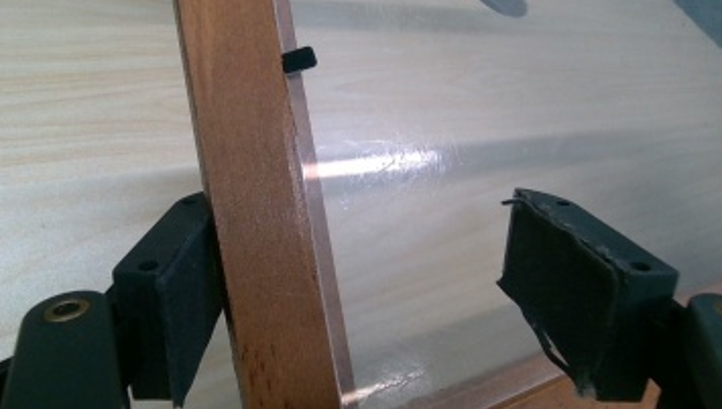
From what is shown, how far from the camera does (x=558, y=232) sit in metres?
0.08

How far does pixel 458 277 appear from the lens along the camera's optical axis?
0.19 m

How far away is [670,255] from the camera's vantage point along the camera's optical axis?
0.808 feet

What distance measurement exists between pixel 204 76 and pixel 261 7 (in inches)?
0.64

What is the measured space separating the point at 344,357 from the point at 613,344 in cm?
9.6

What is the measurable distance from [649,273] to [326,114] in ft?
0.52

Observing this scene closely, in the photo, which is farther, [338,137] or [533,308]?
[338,137]

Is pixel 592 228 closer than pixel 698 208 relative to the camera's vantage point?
Yes

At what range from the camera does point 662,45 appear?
391mm

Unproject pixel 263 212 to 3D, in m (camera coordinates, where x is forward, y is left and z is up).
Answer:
(0.078, 0.018, -0.001)

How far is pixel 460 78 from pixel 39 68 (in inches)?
8.22

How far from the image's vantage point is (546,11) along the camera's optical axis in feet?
1.14

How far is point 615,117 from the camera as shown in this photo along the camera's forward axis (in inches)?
11.83

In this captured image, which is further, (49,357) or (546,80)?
(546,80)

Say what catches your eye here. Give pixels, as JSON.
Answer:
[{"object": "glass", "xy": [470, 106]}]

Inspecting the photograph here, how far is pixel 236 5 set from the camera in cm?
7.6

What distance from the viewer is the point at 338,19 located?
9.76 inches

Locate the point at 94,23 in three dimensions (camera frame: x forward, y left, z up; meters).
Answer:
(0.184, 0.117, 0.080)
